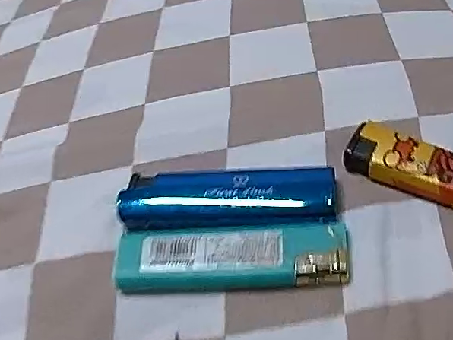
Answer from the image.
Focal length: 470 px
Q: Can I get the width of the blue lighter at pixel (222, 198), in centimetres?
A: 2.1 centimetres
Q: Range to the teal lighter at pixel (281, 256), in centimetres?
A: 15.3 centimetres
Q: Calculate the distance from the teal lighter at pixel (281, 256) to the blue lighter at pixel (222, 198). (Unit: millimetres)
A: 31 millimetres
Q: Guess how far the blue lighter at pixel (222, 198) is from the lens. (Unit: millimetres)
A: 165 millimetres
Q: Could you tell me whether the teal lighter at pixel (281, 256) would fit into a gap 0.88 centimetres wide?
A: no
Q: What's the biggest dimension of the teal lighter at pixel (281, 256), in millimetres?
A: 80 millimetres
